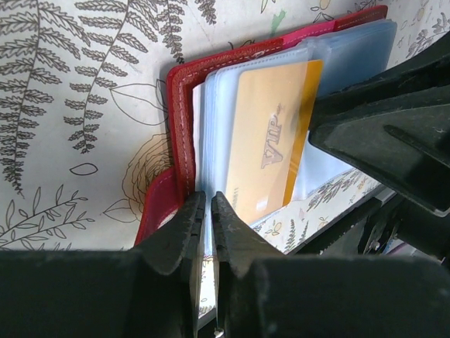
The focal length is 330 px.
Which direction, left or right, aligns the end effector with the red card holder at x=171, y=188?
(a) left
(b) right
a
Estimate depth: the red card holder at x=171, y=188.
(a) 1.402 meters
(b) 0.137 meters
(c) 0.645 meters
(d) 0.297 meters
b
